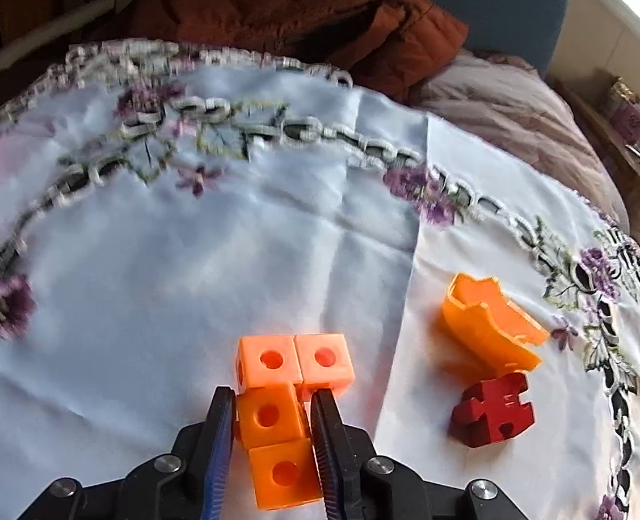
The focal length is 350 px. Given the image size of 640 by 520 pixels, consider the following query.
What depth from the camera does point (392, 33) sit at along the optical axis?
0.45 meters

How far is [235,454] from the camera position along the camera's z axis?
0.380 ft

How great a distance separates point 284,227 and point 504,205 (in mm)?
192

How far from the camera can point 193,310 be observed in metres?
0.15

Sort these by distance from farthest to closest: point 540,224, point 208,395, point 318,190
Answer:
point 540,224 > point 318,190 > point 208,395

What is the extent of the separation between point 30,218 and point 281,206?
15.2 centimetres

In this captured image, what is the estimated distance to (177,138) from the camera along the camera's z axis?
0.704 ft

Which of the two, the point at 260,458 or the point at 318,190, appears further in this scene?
the point at 318,190

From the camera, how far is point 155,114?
22.9 cm

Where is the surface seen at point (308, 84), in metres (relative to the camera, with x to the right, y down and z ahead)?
(-0.006, -0.166, 0.301)

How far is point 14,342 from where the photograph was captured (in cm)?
11.0

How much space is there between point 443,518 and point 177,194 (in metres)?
0.19

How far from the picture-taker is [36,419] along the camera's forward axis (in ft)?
0.32

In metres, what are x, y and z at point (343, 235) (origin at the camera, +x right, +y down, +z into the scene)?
(0.013, -0.014, 0.195)

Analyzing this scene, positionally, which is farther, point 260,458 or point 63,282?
point 63,282

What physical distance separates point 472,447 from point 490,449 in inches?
0.51

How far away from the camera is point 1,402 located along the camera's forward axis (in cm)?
9.3

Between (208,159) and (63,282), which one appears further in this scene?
(208,159)

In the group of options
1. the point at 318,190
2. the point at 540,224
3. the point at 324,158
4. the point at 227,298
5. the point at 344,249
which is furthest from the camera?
the point at 540,224

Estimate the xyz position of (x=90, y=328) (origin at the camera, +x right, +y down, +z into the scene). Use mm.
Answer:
(-100, 28, 127)

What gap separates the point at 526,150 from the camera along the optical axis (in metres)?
0.39

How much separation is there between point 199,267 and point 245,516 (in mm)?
114

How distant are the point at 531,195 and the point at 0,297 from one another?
40.9cm
